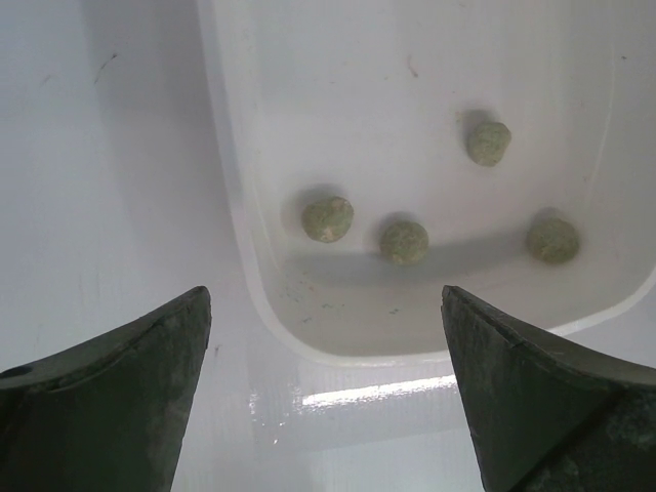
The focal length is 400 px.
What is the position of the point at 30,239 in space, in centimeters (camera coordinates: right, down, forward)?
(-19.7, -0.5, 25.8)

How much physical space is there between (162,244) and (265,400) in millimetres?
138

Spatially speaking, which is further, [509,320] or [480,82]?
[480,82]

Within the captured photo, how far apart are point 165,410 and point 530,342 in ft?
0.313

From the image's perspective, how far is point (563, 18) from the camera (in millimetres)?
298

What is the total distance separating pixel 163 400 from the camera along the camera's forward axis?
10.7 centimetres

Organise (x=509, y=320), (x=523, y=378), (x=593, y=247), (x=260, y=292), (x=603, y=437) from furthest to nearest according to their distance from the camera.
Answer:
(x=593, y=247), (x=260, y=292), (x=509, y=320), (x=523, y=378), (x=603, y=437)

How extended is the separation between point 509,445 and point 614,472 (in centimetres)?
3.3

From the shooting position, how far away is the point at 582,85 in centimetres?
29.6

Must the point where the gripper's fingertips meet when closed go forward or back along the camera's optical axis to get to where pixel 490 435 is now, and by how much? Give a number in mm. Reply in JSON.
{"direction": "back", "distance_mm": 43}

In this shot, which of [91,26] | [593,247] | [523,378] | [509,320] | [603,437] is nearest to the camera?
[603,437]

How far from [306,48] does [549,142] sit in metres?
0.200

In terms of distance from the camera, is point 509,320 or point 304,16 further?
point 304,16

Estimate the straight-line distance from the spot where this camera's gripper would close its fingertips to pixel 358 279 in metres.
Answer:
0.150

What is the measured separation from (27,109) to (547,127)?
367mm

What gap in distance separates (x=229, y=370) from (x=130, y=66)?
21.8cm

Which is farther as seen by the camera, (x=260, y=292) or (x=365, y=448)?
(x=365, y=448)

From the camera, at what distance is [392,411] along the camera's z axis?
1.050 ft

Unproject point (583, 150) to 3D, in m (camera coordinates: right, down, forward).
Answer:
(0.193, -0.074, 0.301)

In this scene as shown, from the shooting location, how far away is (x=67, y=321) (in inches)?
10.58

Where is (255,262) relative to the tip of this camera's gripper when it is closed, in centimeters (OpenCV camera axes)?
(-3.7, -1.0, 5.9)

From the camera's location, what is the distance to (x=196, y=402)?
11.46 inches

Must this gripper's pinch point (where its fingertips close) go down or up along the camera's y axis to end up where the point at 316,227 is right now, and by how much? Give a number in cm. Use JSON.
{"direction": "up", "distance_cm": 3.2}

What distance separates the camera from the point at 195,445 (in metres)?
0.295

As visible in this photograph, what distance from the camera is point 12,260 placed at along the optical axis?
25.8 cm

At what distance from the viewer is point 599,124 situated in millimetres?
289

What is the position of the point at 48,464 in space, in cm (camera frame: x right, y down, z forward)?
(-4.7, 3.7, 6.6)
